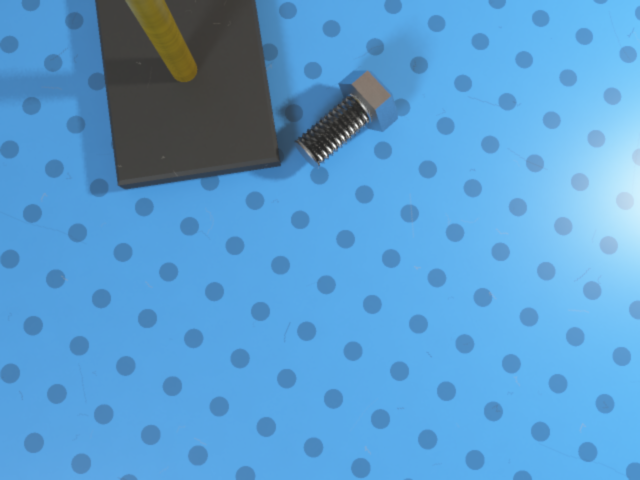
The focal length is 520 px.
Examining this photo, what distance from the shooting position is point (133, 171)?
0.275 meters

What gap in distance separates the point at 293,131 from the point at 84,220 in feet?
0.413

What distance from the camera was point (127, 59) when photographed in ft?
0.922

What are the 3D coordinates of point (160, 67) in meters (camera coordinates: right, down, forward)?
(-0.086, -0.093, 0.281)

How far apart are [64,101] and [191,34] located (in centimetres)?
8.2

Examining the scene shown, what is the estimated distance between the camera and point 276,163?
28.3 centimetres

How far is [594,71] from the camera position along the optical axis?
30.1cm

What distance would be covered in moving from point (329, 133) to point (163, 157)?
0.089 meters

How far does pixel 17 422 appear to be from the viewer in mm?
275

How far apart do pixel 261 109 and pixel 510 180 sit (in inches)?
5.69

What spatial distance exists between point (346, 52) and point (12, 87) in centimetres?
19.0

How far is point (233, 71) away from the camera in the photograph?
0.924 feet

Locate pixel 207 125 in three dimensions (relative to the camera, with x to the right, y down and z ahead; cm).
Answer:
(-6.0, -6.1, 27.8)

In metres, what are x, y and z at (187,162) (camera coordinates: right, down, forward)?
(-0.070, -0.041, 0.276)

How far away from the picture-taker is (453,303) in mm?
286

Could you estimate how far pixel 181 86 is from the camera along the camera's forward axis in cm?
28.0

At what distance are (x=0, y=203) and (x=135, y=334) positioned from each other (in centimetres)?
10.5

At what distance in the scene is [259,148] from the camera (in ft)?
0.911
